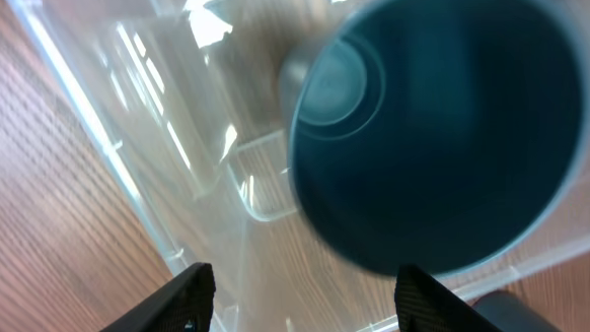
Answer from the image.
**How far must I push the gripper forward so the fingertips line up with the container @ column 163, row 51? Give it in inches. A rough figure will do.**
7

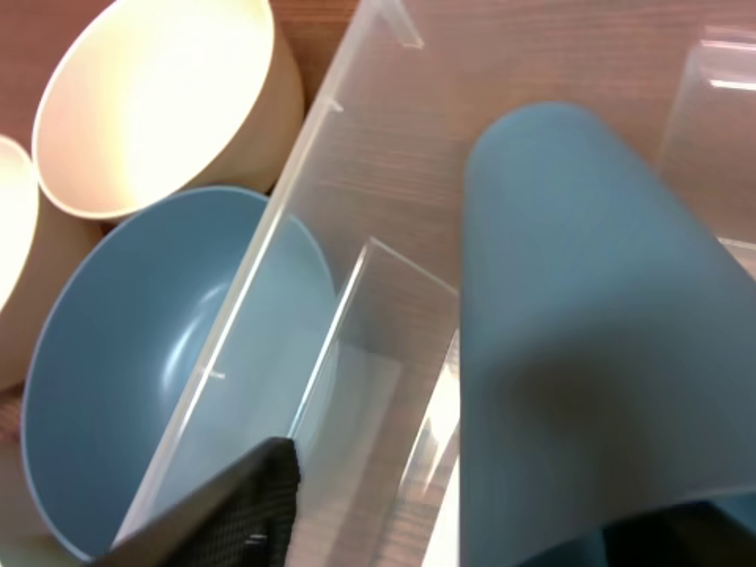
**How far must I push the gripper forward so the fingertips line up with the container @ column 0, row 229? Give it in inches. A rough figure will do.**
11

